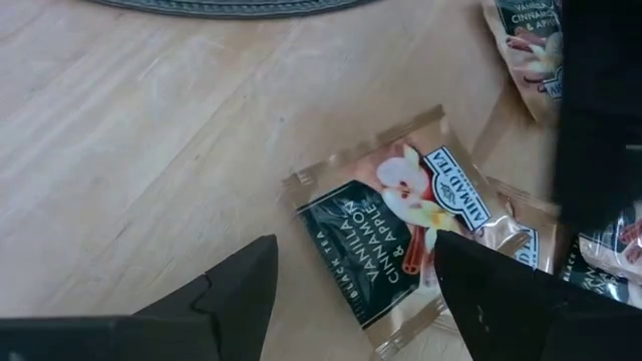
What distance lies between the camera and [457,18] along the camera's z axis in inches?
6.04

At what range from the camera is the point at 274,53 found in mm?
124

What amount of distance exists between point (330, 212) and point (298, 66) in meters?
0.058

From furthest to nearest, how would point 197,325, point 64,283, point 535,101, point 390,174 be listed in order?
point 535,101, point 390,174, point 64,283, point 197,325

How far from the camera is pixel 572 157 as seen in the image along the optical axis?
95mm

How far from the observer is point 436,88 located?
14.0 centimetres

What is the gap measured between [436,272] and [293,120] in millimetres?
72

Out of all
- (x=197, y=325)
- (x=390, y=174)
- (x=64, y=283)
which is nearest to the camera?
(x=197, y=325)

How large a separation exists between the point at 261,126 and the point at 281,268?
0.049 metres

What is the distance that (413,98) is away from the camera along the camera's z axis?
13.5 cm

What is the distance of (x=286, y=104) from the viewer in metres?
0.120

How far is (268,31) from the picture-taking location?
0.125 metres

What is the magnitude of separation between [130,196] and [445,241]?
0.319 ft

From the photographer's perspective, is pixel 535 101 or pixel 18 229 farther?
pixel 535 101

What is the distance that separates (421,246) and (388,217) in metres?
0.016

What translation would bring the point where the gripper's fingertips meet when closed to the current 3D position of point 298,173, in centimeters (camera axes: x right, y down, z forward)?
(-1.9, -2.2, 0.5)

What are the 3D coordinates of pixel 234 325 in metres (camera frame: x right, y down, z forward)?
(-0.019, 0.030, 0.069)

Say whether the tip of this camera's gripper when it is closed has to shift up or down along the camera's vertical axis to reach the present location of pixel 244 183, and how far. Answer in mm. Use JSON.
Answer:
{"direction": "up", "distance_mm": 19}

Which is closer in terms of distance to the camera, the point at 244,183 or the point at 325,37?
the point at 244,183

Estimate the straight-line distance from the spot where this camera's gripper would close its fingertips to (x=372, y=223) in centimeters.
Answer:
1.0

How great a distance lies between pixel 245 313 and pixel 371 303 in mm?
48

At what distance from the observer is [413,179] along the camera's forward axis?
0.124 m

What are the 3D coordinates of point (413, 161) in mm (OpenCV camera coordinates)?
(35, -8, 126)

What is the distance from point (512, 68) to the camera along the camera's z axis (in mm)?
153

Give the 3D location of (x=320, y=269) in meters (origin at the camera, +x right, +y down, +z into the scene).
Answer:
(-0.001, 0.029, 0.108)

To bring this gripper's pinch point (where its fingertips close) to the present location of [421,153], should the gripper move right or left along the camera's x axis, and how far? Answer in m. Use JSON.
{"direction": "right", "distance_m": 0.028}
